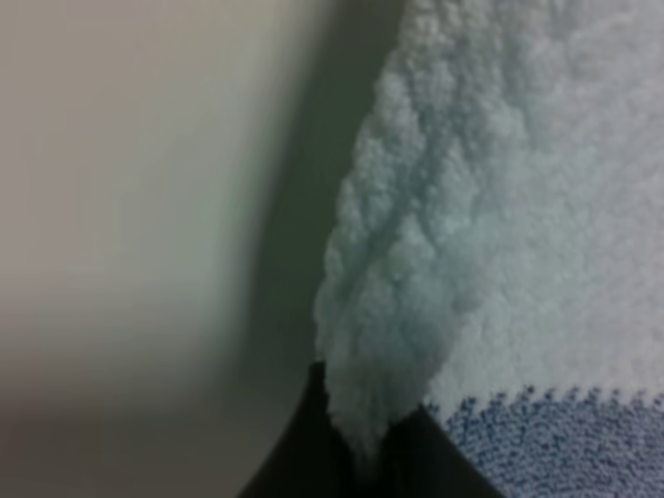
Relative to the spot at pixel (x=434, y=460), the spot at pixel (x=86, y=418) is further back by 7 cm.
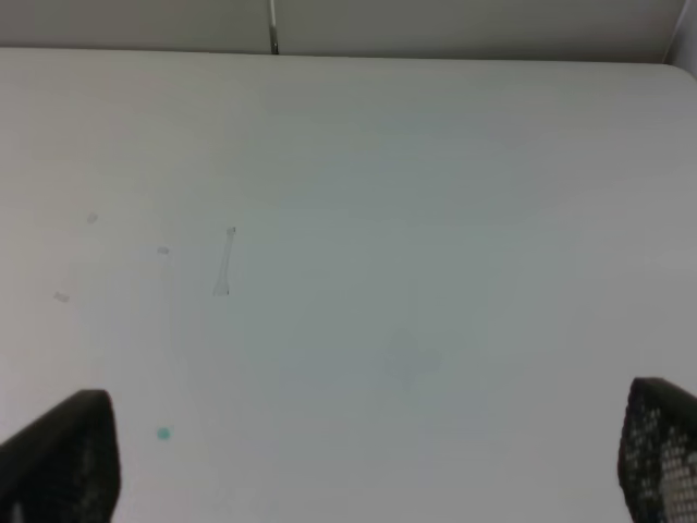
Relative to the spot at pixel (x=644, y=413), the spot at pixel (x=65, y=399) is further back by 30 cm.
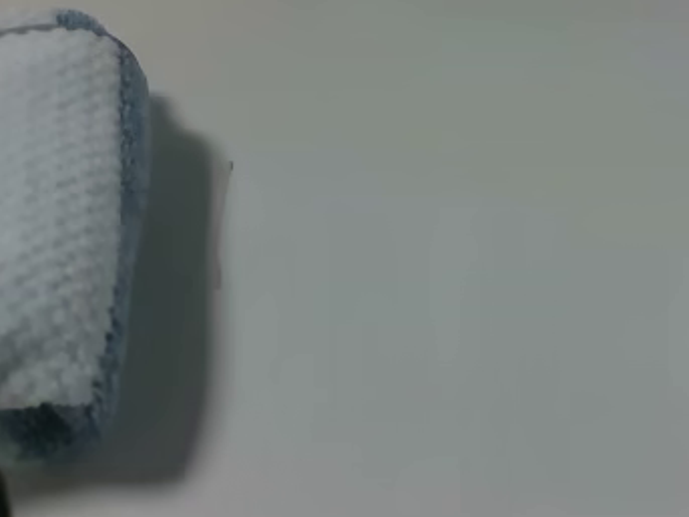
Relative to the spot at pixel (x=412, y=501), the spot at pixel (x=346, y=206) is further back by 9 cm.
